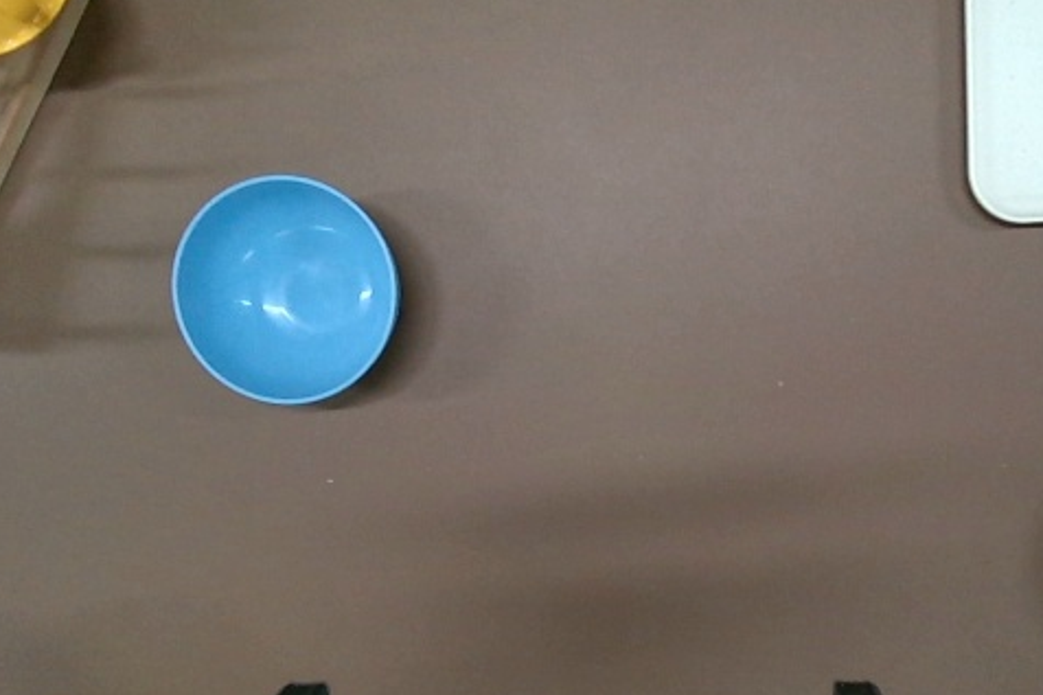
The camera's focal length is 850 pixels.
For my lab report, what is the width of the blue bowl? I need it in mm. 132mm
